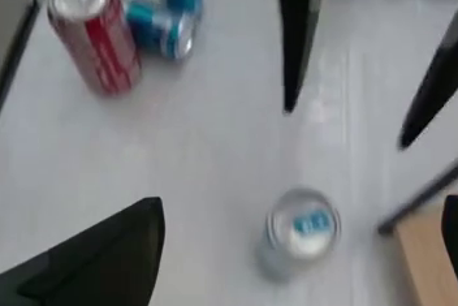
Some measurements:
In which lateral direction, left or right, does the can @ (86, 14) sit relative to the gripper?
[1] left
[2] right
1

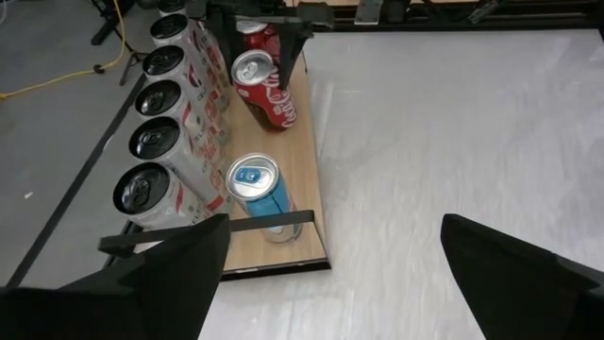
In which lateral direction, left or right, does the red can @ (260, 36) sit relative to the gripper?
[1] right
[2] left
2

